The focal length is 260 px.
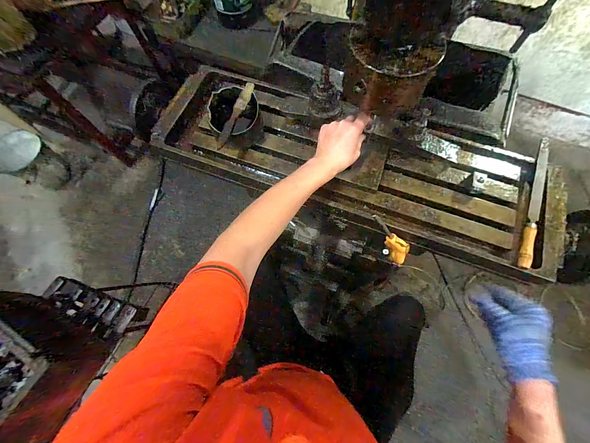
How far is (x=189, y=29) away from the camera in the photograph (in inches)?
51.35

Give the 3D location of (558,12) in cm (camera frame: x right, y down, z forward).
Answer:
(112.6, -89.6, 110.3)

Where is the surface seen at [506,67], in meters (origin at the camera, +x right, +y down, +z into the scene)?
(0.458, -0.334, 0.557)

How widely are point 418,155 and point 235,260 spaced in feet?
1.32

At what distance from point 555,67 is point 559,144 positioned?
0.61m

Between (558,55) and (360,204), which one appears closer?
(360,204)

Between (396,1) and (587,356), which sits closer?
(396,1)

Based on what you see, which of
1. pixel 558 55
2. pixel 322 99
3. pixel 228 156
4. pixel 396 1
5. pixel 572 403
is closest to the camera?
pixel 396 1

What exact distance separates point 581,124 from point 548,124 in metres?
0.14

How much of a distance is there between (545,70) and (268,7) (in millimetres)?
1417

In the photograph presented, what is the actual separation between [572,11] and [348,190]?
1.46m

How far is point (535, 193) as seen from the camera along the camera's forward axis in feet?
1.62

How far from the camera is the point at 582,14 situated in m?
1.07

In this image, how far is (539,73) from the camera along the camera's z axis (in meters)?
1.31

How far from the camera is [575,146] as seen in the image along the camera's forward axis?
5.286 ft

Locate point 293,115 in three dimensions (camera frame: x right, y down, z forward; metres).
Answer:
(-0.003, -0.227, 0.552)

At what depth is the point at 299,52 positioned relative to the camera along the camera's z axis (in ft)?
2.02

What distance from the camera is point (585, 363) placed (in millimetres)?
1273

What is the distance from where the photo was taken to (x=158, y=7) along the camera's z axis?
1215 millimetres

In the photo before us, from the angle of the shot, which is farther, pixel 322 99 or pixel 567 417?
pixel 567 417

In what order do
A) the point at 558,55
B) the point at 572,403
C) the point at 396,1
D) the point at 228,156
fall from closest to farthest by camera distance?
1. the point at 396,1
2. the point at 228,156
3. the point at 558,55
4. the point at 572,403

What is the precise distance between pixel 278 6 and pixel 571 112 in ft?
5.51

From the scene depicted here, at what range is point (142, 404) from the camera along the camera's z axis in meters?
0.17
